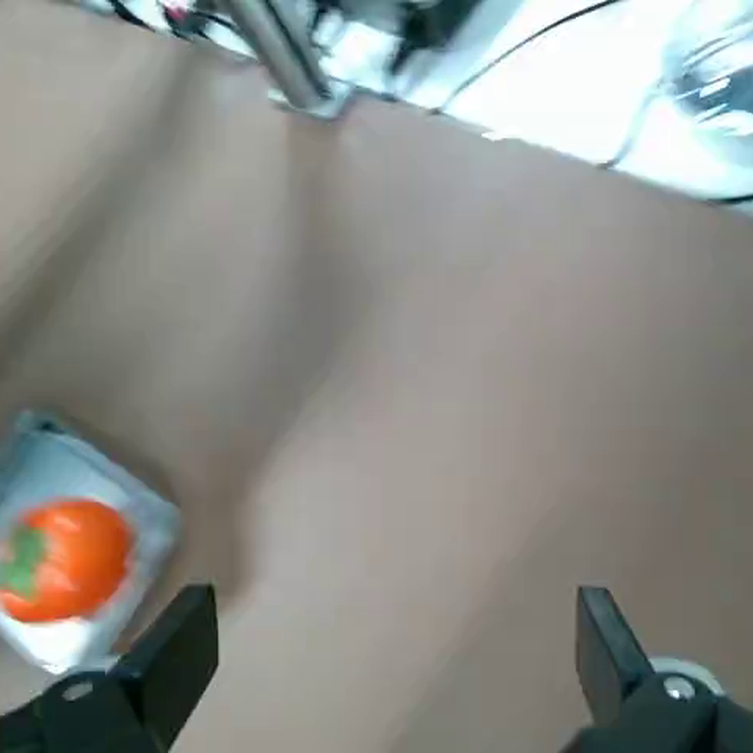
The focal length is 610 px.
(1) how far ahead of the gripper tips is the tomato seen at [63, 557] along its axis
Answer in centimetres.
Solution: 24.3cm.
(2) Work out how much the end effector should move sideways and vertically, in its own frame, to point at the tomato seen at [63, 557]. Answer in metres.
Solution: 0.243m to the left; 0.095m down.
